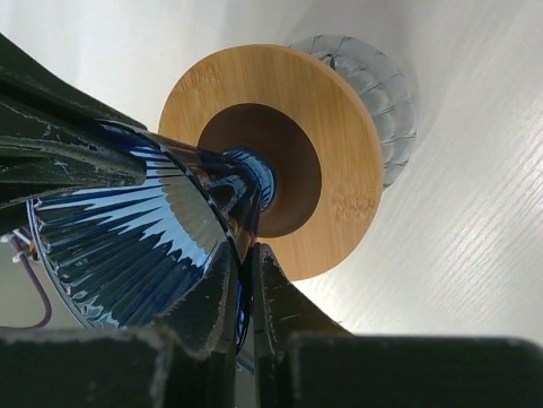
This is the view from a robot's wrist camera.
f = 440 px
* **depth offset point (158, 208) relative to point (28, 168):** 46 mm.
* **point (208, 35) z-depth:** 327 mm.
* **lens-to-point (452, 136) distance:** 274 mm.
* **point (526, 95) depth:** 249 mm.
